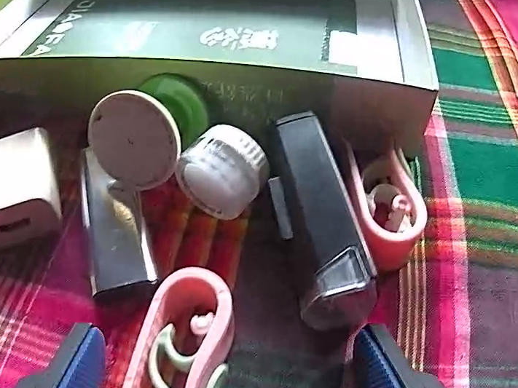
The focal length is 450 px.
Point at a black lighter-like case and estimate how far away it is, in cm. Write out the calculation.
Pixel: (323, 217)
Edge pixels: (280, 233), (354, 214)
Span in pixels = sqrt((354 - 280)^2 + (233 - 214)^2) = 76 px
Real span: about 2.2 cm
Depth = focal length * real span / span in pixels = 450 * 2.2 / 76 = 13.0 cm
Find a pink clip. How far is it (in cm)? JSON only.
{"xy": [181, 355], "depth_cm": 11.7}
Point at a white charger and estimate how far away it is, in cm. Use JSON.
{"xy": [14, 188], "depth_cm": 14.4}
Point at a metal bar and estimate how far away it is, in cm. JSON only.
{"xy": [119, 239], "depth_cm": 14.2}
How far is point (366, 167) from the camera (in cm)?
14.9
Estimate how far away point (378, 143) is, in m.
0.165
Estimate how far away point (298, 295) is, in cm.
12.3
